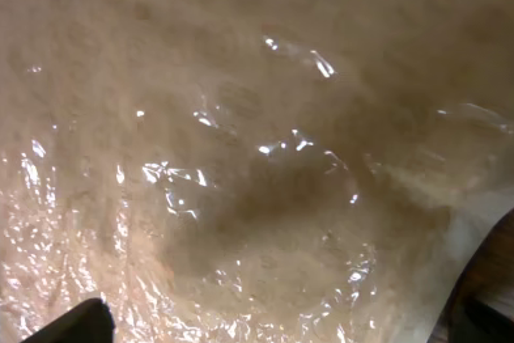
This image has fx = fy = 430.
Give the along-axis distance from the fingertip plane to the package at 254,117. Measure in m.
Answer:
Around 0.017 m.
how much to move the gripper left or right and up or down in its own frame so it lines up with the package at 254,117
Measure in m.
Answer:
Left by 0.009 m / up by 0.042 m.
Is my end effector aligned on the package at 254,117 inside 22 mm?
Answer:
No.
